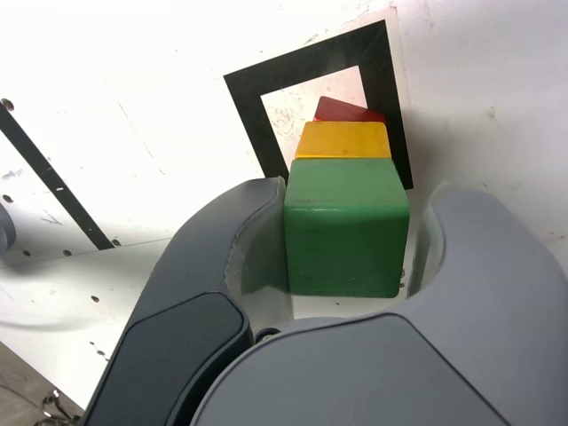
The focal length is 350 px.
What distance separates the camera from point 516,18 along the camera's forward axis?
0.17 meters

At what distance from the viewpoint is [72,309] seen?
40.1 centimetres

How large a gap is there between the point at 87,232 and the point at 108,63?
16.5 cm

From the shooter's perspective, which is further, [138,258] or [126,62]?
[138,258]

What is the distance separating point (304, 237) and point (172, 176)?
0.595 ft

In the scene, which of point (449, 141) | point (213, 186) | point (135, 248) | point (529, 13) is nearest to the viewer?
point (529, 13)

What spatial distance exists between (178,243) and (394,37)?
16.4cm

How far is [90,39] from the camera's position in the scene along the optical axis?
0.21 m

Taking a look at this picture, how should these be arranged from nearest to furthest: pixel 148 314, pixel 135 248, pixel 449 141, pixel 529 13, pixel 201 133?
1. pixel 148 314
2. pixel 529 13
3. pixel 449 141
4. pixel 201 133
5. pixel 135 248

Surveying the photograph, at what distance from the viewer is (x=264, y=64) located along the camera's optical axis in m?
0.20

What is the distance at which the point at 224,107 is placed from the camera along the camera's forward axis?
0.23m

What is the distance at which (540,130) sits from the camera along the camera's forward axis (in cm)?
19.8

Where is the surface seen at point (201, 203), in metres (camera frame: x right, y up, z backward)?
(-0.063, 0.008, -0.274)

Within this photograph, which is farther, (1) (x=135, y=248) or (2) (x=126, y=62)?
(1) (x=135, y=248)

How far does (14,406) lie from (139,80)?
3.28 meters

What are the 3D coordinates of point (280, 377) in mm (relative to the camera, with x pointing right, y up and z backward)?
(0, -26, -54)

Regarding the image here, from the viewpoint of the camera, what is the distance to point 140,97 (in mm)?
230

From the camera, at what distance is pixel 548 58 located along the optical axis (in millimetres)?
177

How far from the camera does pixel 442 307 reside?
0.06 metres

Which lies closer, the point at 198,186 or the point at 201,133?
the point at 201,133

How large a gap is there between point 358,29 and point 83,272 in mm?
339

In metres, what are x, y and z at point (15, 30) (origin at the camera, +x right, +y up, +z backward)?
(-0.169, 0.116, -0.219)

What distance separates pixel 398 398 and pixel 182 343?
0.129 feet
